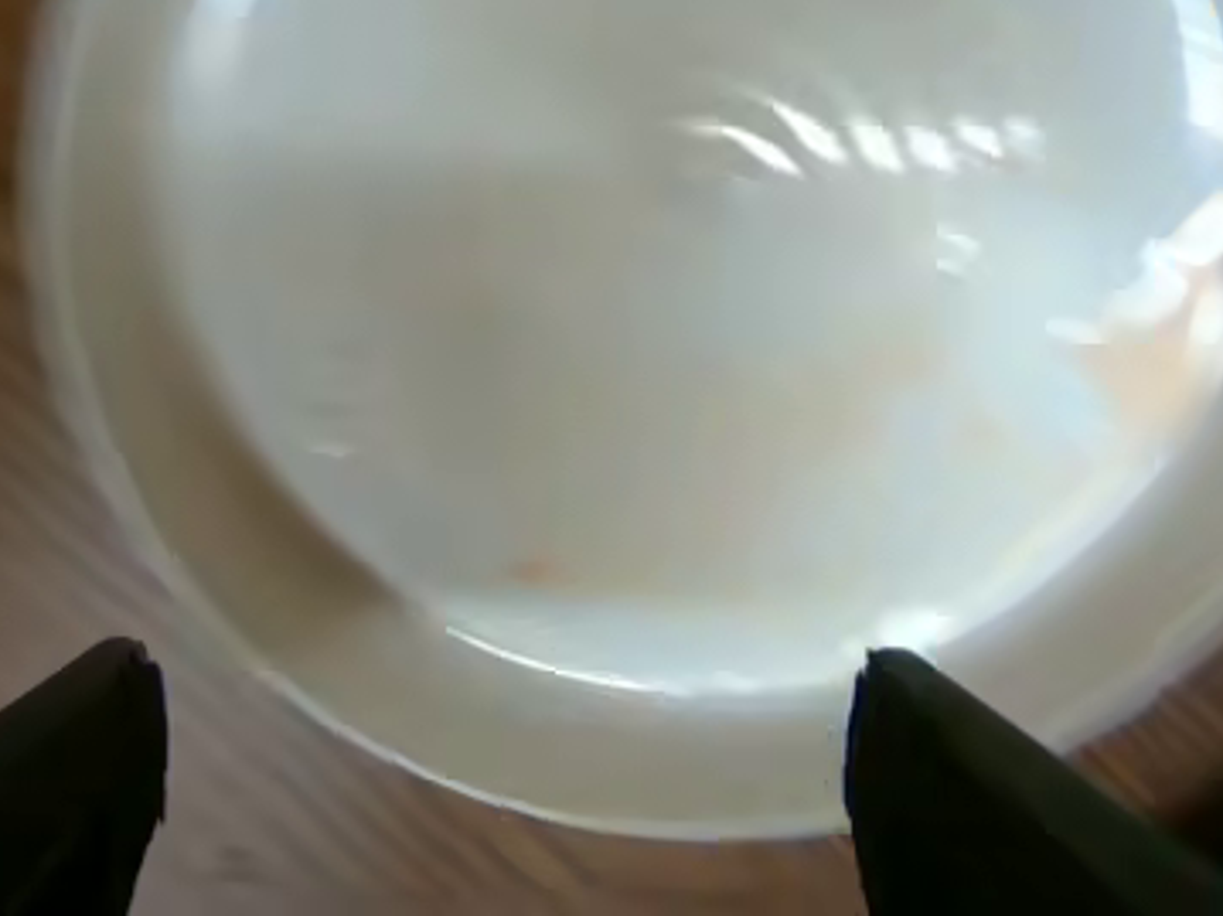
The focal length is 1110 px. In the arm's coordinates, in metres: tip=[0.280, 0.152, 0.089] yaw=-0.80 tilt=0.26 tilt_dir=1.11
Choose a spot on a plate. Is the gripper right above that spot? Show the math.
Plate: pixel (740, 110)
Where the gripper would land: (550, 396)
Gap right in the picture ≈ 0.029 m
Gap up in the picture ≈ 0.047 m
Picture right, in the arm's axes = (cos(yaw), sin(yaw)) = (cos(-0.80), sin(-0.80)) = (0.697, -0.717)
Picture up, in the arm's axes = (-sin(yaw), cos(yaw)) = (0.717, 0.697)
Move = gap right × picture right + gap up × picture up = 0.029 × (0.697, -0.717) + 0.047 × (0.717, 0.697) = (0.054, 0.012) m
Target = tip + move = (0.280, 0.152) + (0.054, 0.012) = (0.334, 0.164) m
Distance to move = √(0.054² + 0.012²) = 0.055 m
Lined up (within 0.02 m)? 0.055 ≥ 0.02, so no
